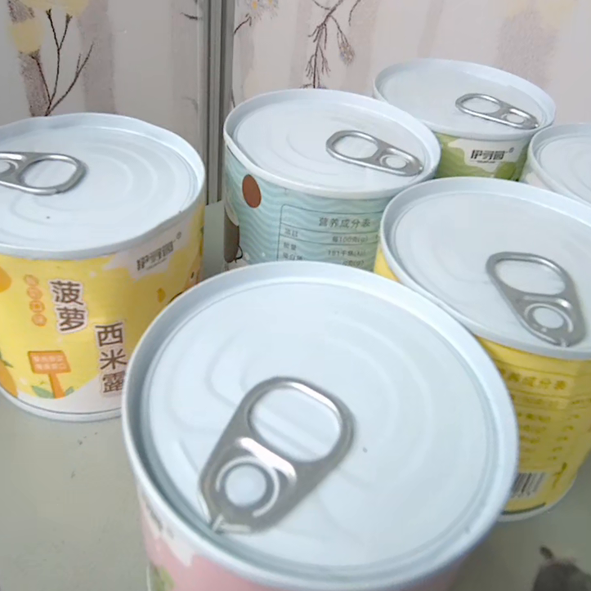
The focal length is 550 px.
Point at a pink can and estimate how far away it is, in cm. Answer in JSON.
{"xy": [320, 414], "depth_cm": 10.7}
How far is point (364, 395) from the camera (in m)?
0.112
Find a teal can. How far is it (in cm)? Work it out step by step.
Location: (324, 152)
Opposite edges: (224, 173), (416, 183)
Size in pixels = sqrt((416 - 224)^2 + (183 - 173)^2) = 192 px
Physical size ≈ 6.3 cm
Distance from the camera = focal length * physical size / size in pixels = 550 * 6.3 / 192 = 18.0 cm
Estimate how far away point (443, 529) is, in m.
0.091
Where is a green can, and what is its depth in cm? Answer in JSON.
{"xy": [483, 108], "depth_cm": 23.1}
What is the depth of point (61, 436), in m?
0.170
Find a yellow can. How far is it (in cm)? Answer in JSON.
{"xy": [69, 200], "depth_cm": 15.9}
